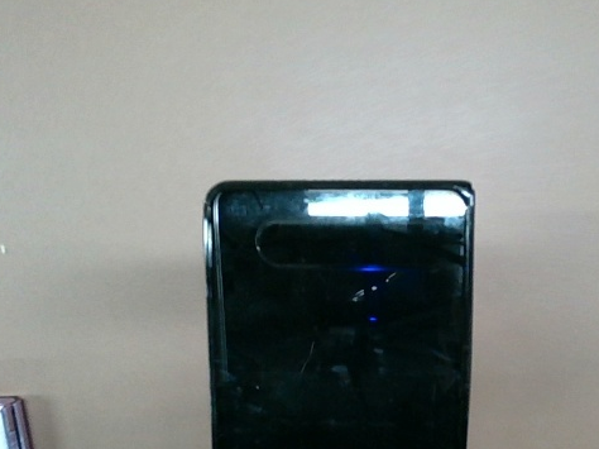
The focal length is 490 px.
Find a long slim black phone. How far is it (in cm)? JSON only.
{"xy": [340, 280], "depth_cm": 12.9}
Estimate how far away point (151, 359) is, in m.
0.247
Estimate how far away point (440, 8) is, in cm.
22.3
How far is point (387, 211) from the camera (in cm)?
12.9
